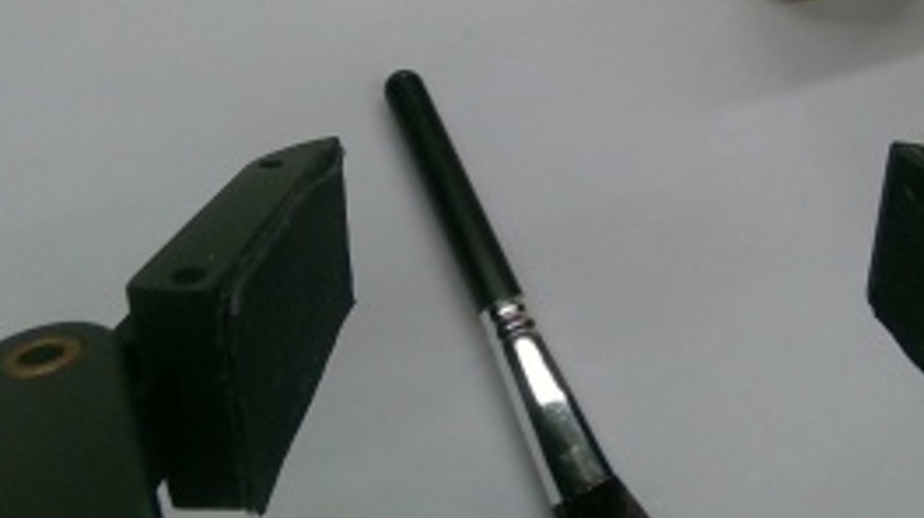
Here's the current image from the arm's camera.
Please estimate the real-world length of the silver ferrule, taking its longest visible dimension. In m, please. Return JSON.
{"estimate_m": 0.046}
Edge to edge, how wide is the silver ferrule, in m? Return JSON.
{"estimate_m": 0.013}
Report the depth value at the brush handle seen at (488,271). In m, please. Return JSON.
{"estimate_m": 0.184}
I want to know how far the silver ferrule seen at (554,425) is from the brush handle seen at (488,271). In m, please. Return JSON.
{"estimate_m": 0.039}
